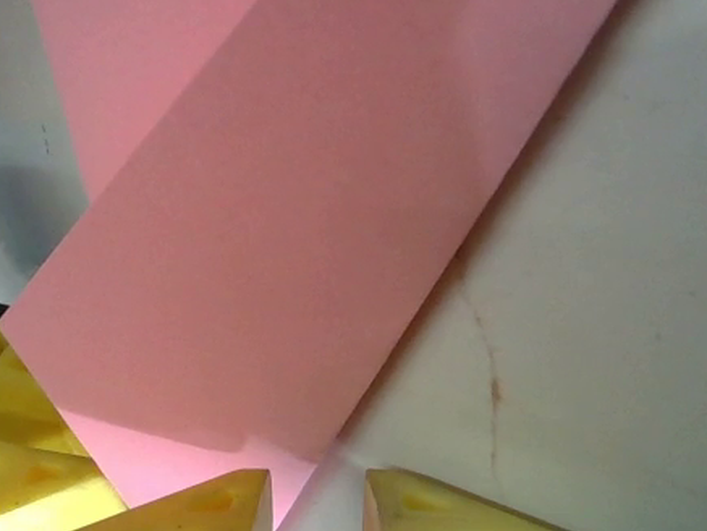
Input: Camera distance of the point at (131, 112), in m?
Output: 0.107 meters.
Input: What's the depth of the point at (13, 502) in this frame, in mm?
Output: 108 millimeters.
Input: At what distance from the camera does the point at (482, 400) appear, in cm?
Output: 7.5 centimeters.
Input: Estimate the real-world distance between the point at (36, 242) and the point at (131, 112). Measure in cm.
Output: 8.5 centimeters.
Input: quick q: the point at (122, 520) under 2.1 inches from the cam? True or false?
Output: False.
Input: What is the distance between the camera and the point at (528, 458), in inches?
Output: 2.9 inches.
